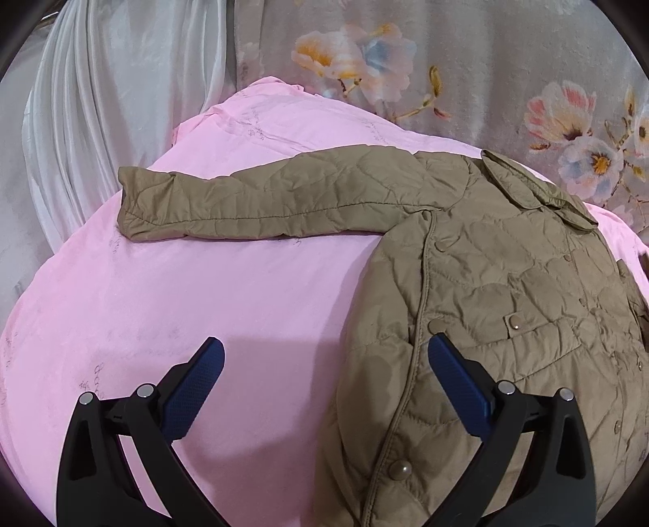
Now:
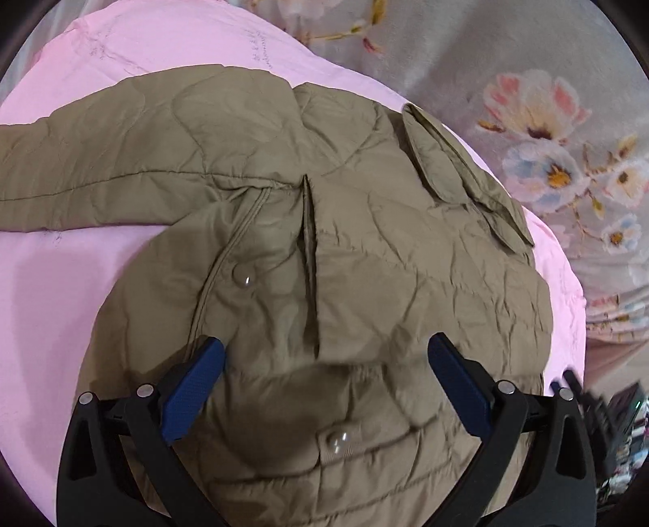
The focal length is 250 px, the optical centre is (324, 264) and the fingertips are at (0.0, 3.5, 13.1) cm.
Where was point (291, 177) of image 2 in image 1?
[441, 205]
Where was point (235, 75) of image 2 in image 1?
[382, 150]
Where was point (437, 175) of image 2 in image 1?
[516, 192]
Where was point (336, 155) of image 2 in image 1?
[457, 192]
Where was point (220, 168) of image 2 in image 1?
[405, 201]
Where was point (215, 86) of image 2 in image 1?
[378, 157]
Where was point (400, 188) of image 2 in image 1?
[497, 206]
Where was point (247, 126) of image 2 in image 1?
[407, 179]
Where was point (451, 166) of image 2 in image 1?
[522, 184]
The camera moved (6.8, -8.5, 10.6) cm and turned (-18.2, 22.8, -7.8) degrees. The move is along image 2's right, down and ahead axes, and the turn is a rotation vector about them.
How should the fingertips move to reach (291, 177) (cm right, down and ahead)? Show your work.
Match in image 1: (441, 205)
Lens distortion: too large to triangulate
Depth ≈ 16.2 cm
Right of the camera ≈ -2.3 cm
Down from the camera ≈ -5.9 cm
Offset = (right, down, depth) - fingertips = (-2.3, -5.9, 16.2) - (0.0, 3.5, 13.1) = (-2.3, -9.4, 3.1) cm
Between the fingers? no
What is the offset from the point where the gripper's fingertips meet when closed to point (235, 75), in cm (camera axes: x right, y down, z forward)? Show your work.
Match in image 1: (382, 150)
Lens distortion: too large to triangulate
Depth ≈ 16.0 cm
Right of the camera ≈ -7.7 cm
Down from the camera ≈ -16.3 cm
Offset = (right, down, depth) - fingertips = (-7.7, -16.3, 16.0) - (0.0, 3.5, 13.1) = (-7.7, -19.8, 2.9) cm
Between the fingers? no
